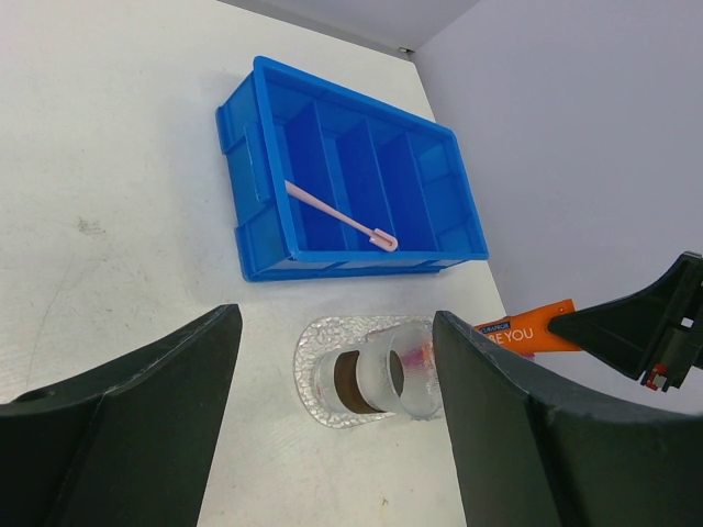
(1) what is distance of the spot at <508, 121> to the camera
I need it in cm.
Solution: Roughly 75 cm from the viewpoint.
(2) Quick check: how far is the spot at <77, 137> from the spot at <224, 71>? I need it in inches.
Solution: I get 7 in.
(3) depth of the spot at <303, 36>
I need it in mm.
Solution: It's about 590 mm away.
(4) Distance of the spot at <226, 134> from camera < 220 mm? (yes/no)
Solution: No.
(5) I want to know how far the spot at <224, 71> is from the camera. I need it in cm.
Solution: Depth: 47 cm.
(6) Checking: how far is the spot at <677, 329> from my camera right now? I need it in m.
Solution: Maybe 0.30 m.
